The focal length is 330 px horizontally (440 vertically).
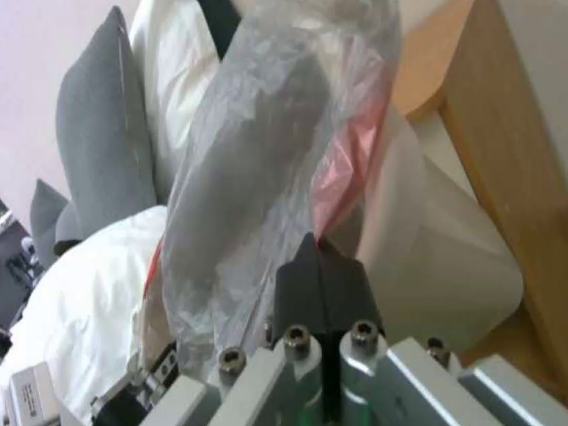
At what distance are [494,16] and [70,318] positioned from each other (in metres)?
0.721

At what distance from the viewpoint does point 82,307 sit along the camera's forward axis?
456 mm

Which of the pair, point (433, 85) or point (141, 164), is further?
point (141, 164)

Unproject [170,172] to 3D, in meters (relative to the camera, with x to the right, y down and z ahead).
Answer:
(-0.273, -0.072, 0.811)

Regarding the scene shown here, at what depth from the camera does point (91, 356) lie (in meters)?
0.430

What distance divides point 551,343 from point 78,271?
669mm

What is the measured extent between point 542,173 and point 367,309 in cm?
60.4

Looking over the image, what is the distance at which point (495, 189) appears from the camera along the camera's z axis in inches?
15.58

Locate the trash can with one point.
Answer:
(441, 247)

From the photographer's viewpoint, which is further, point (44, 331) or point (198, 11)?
point (198, 11)

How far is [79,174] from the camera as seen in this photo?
2.454ft

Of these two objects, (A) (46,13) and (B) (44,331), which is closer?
(B) (44,331)

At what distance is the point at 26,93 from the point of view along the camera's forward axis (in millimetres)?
1514

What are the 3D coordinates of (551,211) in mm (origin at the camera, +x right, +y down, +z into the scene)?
(441, -1, 538)

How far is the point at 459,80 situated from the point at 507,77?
0.197m

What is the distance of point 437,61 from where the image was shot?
410 mm

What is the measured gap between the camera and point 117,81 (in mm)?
729

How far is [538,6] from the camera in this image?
53.4 cm
